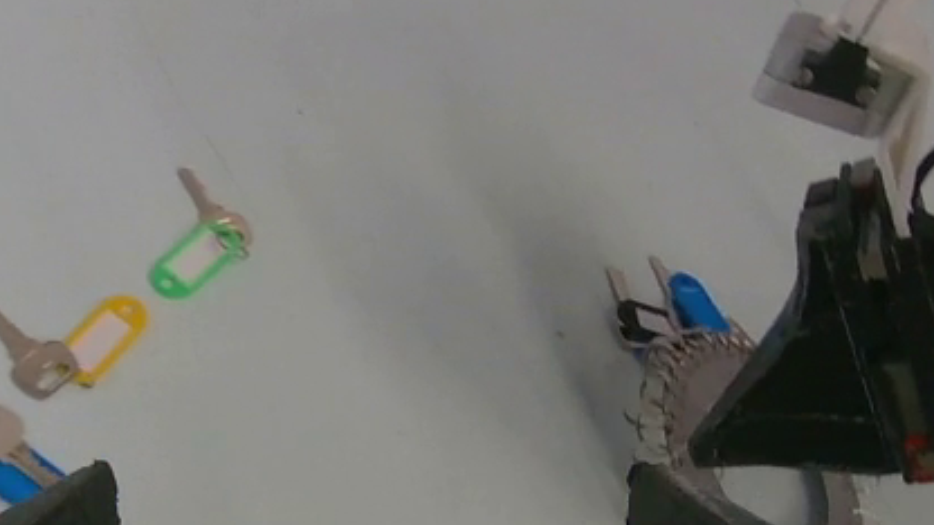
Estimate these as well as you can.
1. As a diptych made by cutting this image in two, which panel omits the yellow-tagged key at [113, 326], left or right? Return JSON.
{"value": "right"}
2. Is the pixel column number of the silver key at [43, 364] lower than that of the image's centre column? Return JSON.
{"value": "yes"}
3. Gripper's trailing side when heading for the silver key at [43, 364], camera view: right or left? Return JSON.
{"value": "right"}
